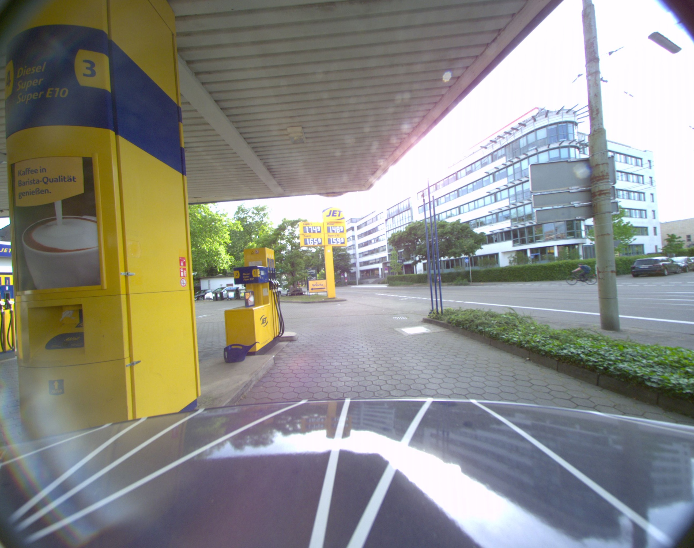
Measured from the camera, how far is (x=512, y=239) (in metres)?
35.4

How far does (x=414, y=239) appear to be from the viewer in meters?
34.3

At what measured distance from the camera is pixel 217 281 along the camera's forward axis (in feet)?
119

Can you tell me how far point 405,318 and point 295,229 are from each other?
19.4 metres

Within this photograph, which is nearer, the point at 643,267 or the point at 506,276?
the point at 643,267

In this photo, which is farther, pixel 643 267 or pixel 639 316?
pixel 643 267

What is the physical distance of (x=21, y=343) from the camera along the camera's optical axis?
187 cm

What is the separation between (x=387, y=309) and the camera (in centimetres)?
1357

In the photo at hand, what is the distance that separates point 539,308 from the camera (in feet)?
35.9

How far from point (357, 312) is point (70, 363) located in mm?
11849

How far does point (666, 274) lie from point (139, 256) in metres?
34.0

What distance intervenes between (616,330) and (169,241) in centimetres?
1065

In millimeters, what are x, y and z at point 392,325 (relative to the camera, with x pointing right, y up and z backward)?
(1582, -1770, -8822)

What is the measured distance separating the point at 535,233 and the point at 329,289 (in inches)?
1180

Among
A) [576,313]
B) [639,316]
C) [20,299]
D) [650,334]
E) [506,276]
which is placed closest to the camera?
[20,299]

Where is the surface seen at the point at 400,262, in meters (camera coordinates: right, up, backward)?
(12.53, 3.37, -58.75)

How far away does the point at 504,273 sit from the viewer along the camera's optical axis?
28397mm

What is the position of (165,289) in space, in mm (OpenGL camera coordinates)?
(-1831, -126, -2444)

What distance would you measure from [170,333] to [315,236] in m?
18.5

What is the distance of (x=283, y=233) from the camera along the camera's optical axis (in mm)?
26521

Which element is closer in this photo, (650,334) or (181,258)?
(181,258)

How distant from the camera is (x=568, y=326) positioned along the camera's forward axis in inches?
290

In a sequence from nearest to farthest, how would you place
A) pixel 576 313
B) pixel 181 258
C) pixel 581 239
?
pixel 181 258 < pixel 576 313 < pixel 581 239
